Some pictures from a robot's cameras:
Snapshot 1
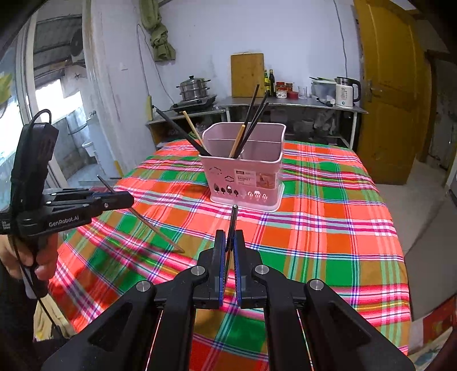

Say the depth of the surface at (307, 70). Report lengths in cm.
roughly 120.5 cm
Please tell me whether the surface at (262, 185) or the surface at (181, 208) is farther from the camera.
the surface at (181, 208)
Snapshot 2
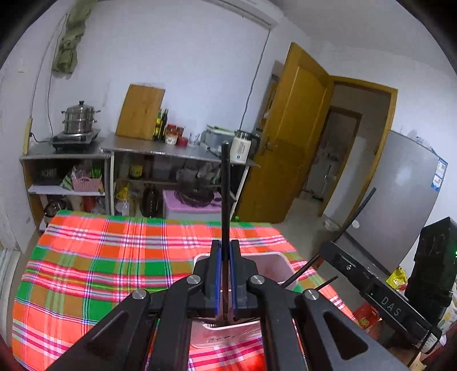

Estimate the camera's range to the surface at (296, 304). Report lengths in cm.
roughly 6.5 cm
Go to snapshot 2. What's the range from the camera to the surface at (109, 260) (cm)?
roughly 29.8 cm
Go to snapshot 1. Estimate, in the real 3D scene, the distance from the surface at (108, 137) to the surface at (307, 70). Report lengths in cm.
roughly 186.4 cm
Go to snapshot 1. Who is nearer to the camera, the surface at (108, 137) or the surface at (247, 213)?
the surface at (247, 213)
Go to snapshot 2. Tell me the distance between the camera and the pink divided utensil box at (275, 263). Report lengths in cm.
roughly 27.0 cm
